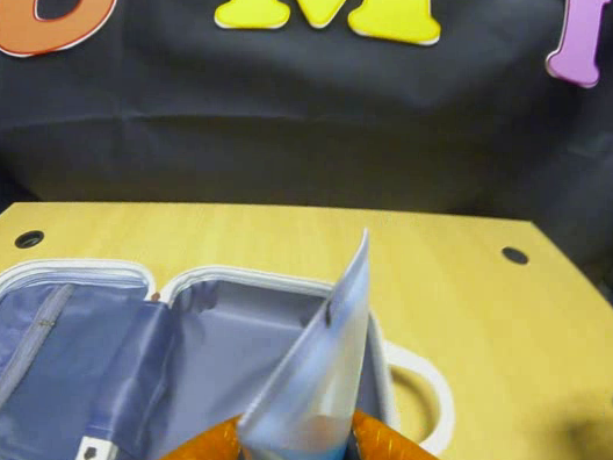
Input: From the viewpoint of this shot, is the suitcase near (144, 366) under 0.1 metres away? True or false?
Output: False
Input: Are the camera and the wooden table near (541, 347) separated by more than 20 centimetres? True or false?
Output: True
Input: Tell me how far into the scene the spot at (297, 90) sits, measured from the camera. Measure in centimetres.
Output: Roughly 51.4 centimetres.
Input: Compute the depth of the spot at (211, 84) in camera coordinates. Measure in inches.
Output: 19.7 inches or so.
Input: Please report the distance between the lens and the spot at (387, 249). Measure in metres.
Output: About 0.546 metres from the camera.
